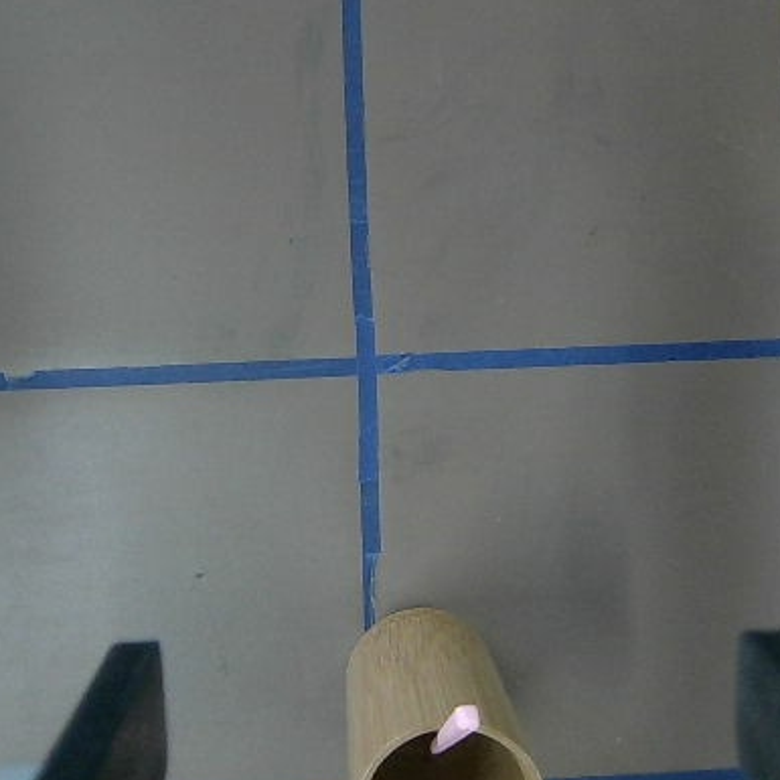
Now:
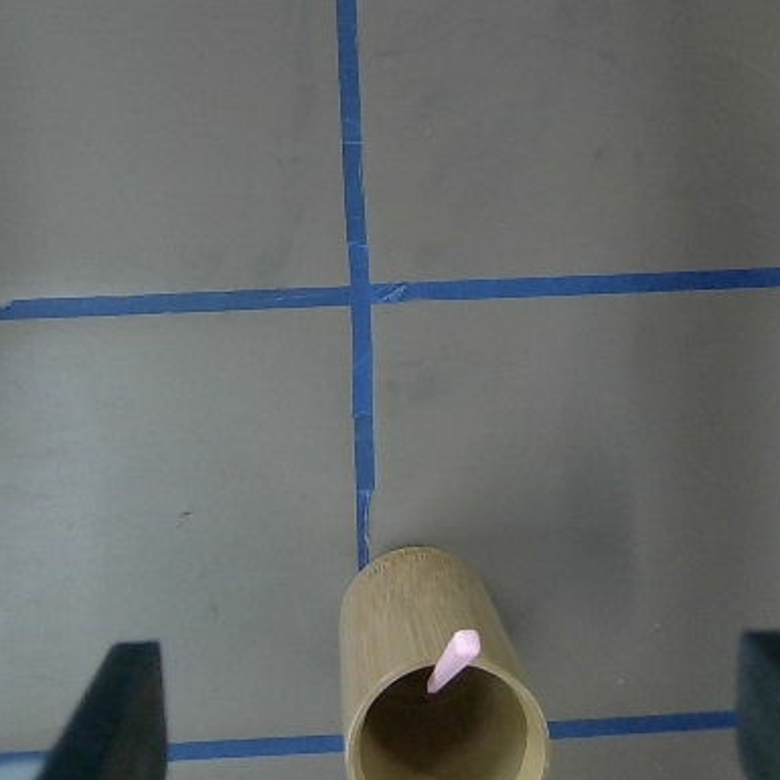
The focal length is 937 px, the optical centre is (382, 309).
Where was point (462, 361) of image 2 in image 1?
[465, 429]
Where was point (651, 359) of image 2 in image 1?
[646, 427]
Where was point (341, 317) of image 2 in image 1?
[348, 386]
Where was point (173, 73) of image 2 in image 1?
[190, 157]
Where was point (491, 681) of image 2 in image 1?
[491, 745]
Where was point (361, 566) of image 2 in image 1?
[367, 627]
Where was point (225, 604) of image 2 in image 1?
[236, 664]
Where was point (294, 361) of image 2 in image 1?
[304, 429]
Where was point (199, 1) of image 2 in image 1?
[215, 89]
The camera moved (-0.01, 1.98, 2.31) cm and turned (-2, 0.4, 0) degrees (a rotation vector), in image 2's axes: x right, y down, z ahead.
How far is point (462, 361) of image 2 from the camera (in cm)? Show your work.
In image 1: (465, 429)
Lens distortion: small
Corrected for the turn = (465, 429) rotated by (2, -0.4, 0) degrees = (458, 396)
Shift in y = 396 - 361 = 35 px
Pixels from centre = 396 - 309 = 87 px
Depth = (focal length × move down - pixels from centre × move ahead) / shift = (937 × 1.98 - 87 × 2.31) / 35 = (1855.26 - 200.97) / 35 = 1654.29 / 35 = 47.3 cm
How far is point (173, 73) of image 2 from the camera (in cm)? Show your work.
In image 1: (190, 157)
Lens distortion: small
Corrected for the turn = (190, 157) rotated by (2, -0.4, 0) degrees = (182, 123)
Shift in y = 123 - 73 = 50 px
Pixels from centre = 123 - 309 = -186 px
Depth = (focal length × move down - pixels from centre × move ahead) / shift = (937 × 1.98 - (-186) × 2.31) / 50 = (1855.26 - (-429.66)) / 50 = 2284.92 / 50 = 45.7 cm
